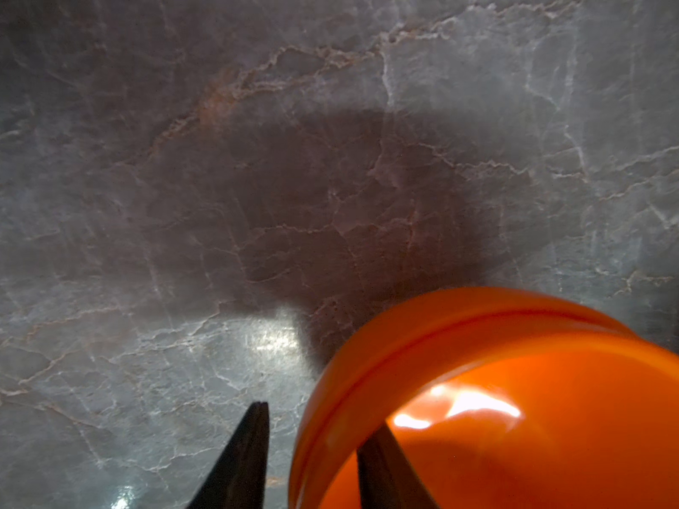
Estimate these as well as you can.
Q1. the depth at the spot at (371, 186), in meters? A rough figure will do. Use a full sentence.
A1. From where the picture was taken, the spot at (371, 186) is about 0.11 meters away.

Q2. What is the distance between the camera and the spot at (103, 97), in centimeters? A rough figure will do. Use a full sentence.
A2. The camera is separated from the spot at (103, 97) by 9 centimeters.

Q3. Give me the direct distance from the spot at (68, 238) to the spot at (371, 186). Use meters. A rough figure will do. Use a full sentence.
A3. A string stretched from the spot at (68, 238) to the spot at (371, 186) would measure 0.12 meters.

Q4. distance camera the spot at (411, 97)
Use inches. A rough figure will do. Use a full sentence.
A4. The spot at (411, 97) appears at a camera distance of 4 inches.

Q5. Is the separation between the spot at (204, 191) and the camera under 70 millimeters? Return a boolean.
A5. false

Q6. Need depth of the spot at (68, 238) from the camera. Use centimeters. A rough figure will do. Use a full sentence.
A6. The distance between the lens and the spot at (68, 238) is 10 centimeters.

